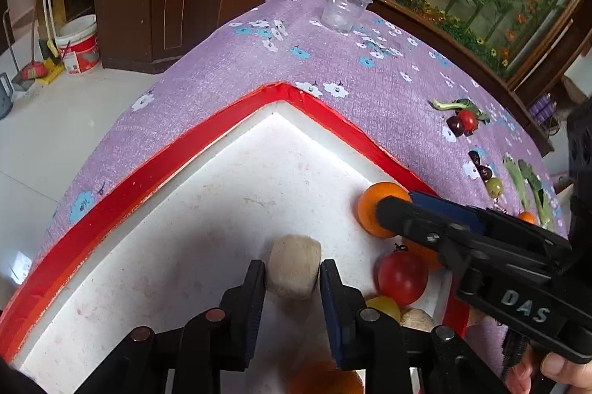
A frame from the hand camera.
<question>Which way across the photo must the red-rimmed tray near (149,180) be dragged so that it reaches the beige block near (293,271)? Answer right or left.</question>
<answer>right</answer>
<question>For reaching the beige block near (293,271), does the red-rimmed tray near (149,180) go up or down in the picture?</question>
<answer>down</answer>
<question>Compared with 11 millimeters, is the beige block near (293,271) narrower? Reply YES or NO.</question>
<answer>NO</answer>
